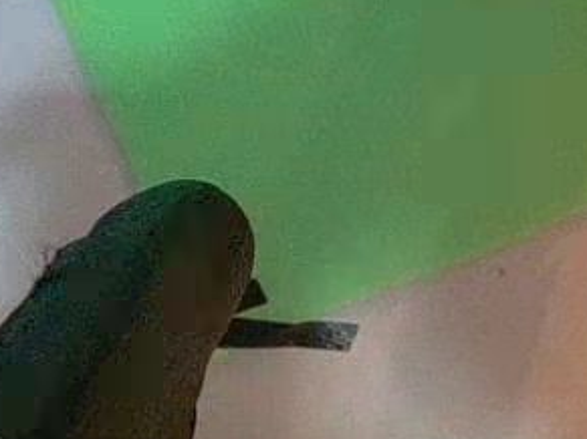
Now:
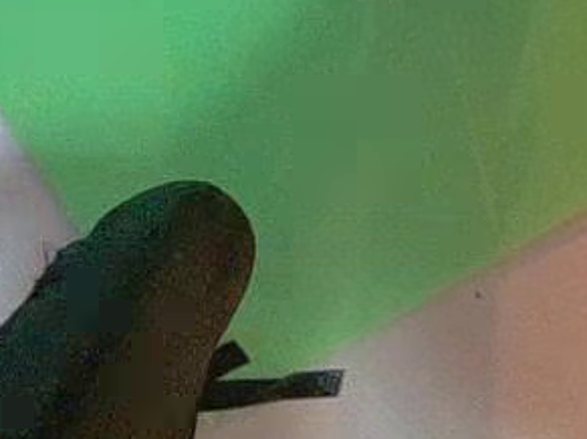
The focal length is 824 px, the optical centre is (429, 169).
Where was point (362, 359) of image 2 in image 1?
[376, 314]
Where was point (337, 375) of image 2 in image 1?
[351, 329]
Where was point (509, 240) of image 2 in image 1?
[541, 216]
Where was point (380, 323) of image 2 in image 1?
[401, 281]
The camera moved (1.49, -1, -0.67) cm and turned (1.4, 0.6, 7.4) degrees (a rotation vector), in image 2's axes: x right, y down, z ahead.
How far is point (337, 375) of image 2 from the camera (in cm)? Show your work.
In image 1: (351, 329)
Lens distortion: small
With the camera's turn undone = (351, 329) rotated by (-1.4, -0.6, -7.4) degrees = (365, 359)
Parallax in x = 365 - 337 = 28 px
Pixels from centre = 365 - 429 = -64 px
Depth = (focal length * move right - pixels from centre * move ahead) / parallax = (824 * 1.49 - (-64) * (-0.67)) / 28 = (1227.76 - 42.88) / 28 = 1184.88 / 28 = 42.3 cm
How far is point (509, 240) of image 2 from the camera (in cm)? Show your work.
In image 1: (541, 216)
Lens distortion: small
With the camera's turn undone = (541, 216) rotated by (-1.4, -0.6, -7.4) degrees = (539, 222)
Parallax in x = 539 - 509 = 30 px
Pixels from centre = 539 - 429 = 110 px
Depth = (focal length * move right - pixels from centre * move ahead) / parallax = (824 * 1.49 - 110 * (-0.67)) / 30 = (1227.76 - (-73.7)) / 30 = 1301.46 / 30 = 43.4 cm
